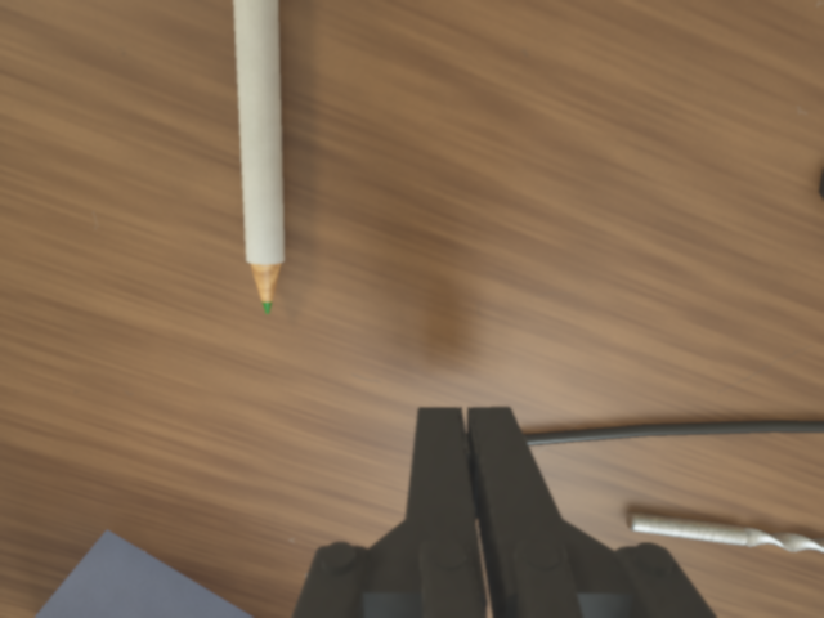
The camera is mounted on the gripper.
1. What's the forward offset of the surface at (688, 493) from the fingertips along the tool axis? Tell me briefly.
2 cm or so.
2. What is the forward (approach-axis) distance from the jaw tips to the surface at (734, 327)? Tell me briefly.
It's 2 cm.
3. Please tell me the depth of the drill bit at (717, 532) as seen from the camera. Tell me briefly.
Depth: 14 cm.
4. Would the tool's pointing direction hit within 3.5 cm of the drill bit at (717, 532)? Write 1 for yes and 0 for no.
0
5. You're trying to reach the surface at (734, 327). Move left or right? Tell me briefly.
Right.
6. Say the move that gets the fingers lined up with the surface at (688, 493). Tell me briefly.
That's 7 cm to the right and 3 cm down.
